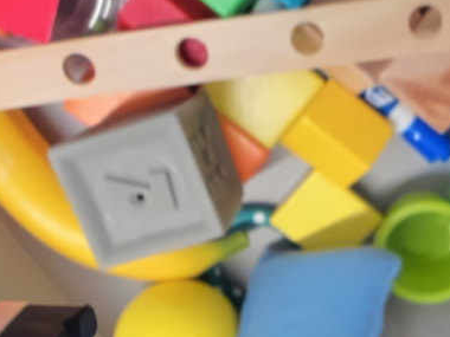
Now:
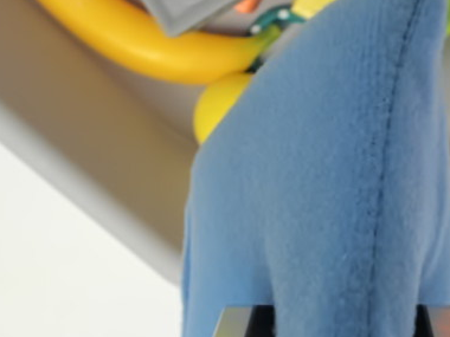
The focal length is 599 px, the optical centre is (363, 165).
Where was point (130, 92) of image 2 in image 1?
[48, 271]
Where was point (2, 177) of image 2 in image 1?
out of view
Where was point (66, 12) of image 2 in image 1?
out of view
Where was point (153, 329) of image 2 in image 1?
out of view
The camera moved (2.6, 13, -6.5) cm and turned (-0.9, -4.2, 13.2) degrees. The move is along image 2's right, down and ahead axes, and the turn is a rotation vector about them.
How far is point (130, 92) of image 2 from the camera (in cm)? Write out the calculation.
Match in image 1: (48, 271)
Lens distortion: small
With the camera's turn undone = (48, 271) rotated by (0.9, 4.2, -13.2) degrees = (132, 320)
Disparity in y = 320 − 92 = 228 px
Pixels from centre = 320 − 165 = 155 px
Depth = (focal length × move down − pixels from centre × move ahead) ÷ disparity = (599 × 13 − 155 × (-6.5)) ÷ 228 = (7787 − (-1007.5)) ÷ 228 = 8794.5 ÷ 228 = 38.6 cm
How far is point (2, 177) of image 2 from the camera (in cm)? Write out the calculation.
Match in image 1: out of view, so can't triangulate
Depth ≈ 42.5 cm
